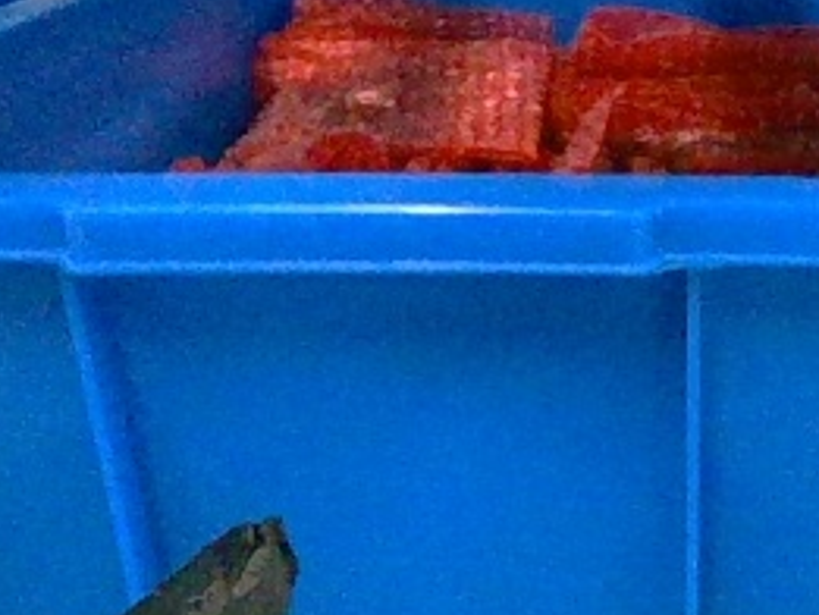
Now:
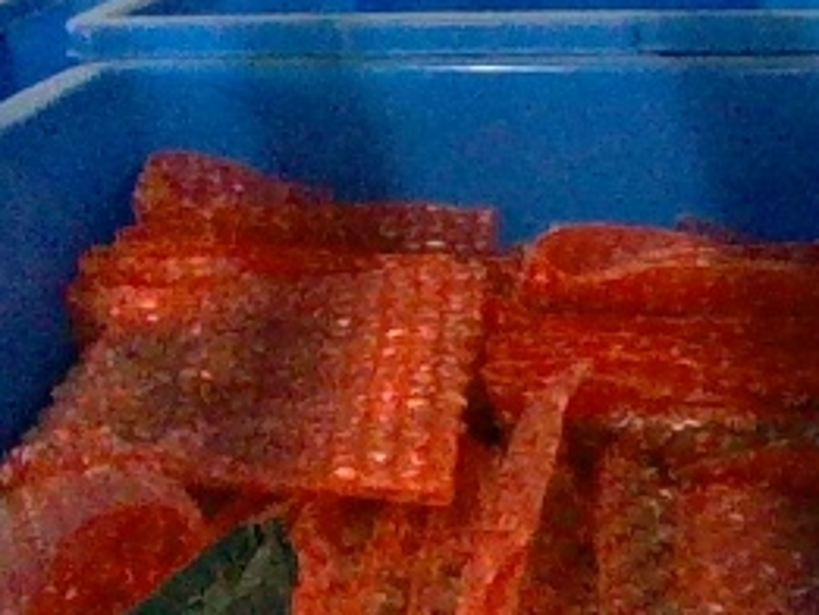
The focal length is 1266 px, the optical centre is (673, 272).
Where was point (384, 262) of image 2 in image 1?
[476, 41]
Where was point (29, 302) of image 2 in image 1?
[224, 70]
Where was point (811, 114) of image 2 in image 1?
out of view
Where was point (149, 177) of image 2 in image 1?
out of view
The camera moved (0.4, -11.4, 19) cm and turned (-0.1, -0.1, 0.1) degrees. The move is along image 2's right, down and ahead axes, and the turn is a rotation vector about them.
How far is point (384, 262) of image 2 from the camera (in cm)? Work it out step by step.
Match in image 1: (476, 41)
Lens distortion: small
With the camera's turn undone = (476, 41) rotated by (0.1, 0.1, -0.1) degrees = (478, 39)
Disparity in y = 39 − 262 = -223 px
Pixels from centre = 39 − 272 = -233 px
Depth = (focal length × move down − pixels from centre × move ahead) / disparity = (1266 × (-11.4) − (-233) × 19) / (-223) = (-14432.4 − (-4427)) / (-223) = -10005.4 / (-223) = 44.9 cm
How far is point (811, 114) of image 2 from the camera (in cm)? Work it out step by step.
Match in image 1: out of view, so can't triangulate
Estimated depth ≈ 51.0 cm
